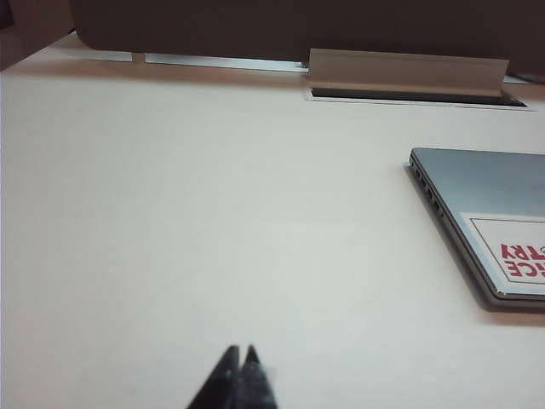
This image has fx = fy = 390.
(1) Could you estimate how far the laptop at x=490, y=213 is from the camera?
(a) 63 cm (b) 112 cm (c) 36 cm (d) 20 cm
Solution: c
(2) Of the surface at x=277, y=54 and the surface at x=261, y=358, which one is farther from the camera?
(a) the surface at x=261, y=358 (b) the surface at x=277, y=54
Solution: b
(3) distance from camera to the surface at x=490, y=310?
(a) 29 cm (b) 136 cm (c) 296 cm (d) 62 cm
Solution: a
(4) Is the surface at x=275, y=375 further away from the camera than the surface at x=356, y=97?
(a) Yes (b) No
Solution: b
(5) How much distance lies between the laptop at x=490, y=213 and the surface at x=261, y=358, point to point?
(a) 113 cm (b) 25 cm (c) 242 cm (d) 53 cm
Solution: b
(6) How much distance separates the camera from the surface at x=96, y=356?
(a) 12 cm (b) 24 cm
Solution: b
